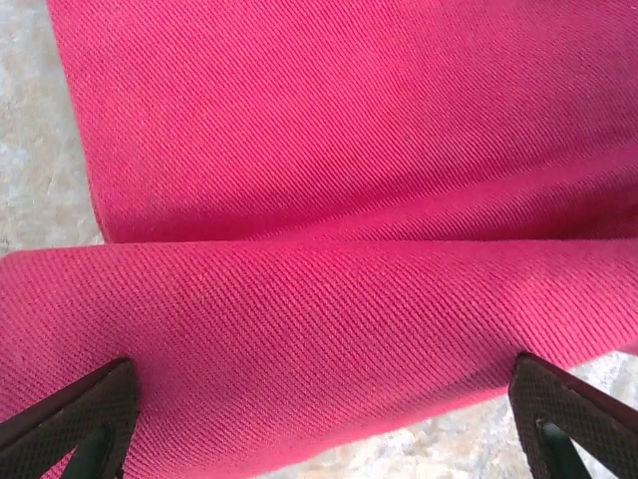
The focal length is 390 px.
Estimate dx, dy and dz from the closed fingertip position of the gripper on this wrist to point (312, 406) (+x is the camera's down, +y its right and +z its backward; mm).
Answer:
(8, -3, -2)

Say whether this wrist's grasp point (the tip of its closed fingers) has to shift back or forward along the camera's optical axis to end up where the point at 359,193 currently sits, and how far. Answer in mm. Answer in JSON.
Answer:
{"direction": "forward", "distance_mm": 44}

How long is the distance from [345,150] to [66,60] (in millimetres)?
96

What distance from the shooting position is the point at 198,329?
9.5cm

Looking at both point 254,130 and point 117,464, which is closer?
point 117,464

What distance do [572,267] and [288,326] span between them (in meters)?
0.076

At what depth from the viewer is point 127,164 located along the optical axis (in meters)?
0.127

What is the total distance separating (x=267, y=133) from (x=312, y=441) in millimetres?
96

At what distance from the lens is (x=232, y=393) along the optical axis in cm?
9.5

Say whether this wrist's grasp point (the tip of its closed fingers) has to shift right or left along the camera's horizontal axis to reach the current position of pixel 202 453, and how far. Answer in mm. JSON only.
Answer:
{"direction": "left", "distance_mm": 30}

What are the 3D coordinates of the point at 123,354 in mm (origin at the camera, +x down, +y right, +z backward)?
(27, -47, -94)

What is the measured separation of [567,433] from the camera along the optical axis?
74 mm

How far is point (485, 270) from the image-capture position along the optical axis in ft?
0.336

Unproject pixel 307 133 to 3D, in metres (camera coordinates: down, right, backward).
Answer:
(-0.038, -0.004, -0.135)

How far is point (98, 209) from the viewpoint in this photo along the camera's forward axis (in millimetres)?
129

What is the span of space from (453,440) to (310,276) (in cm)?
14.4

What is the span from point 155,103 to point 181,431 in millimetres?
100

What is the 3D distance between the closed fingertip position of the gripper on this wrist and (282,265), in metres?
0.030

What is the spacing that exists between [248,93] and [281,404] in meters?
0.099

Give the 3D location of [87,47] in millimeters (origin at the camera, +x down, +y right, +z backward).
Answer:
(-63, -75, -125)

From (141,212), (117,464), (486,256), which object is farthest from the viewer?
(141,212)

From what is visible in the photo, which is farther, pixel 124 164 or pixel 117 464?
pixel 124 164

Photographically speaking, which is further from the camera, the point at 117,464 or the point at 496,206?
the point at 496,206

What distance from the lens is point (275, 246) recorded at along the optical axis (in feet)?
0.349

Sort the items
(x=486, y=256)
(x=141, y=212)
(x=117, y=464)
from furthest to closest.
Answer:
(x=141, y=212) → (x=486, y=256) → (x=117, y=464)

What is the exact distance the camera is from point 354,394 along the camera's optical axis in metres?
0.098

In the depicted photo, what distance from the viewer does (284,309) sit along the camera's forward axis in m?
0.096
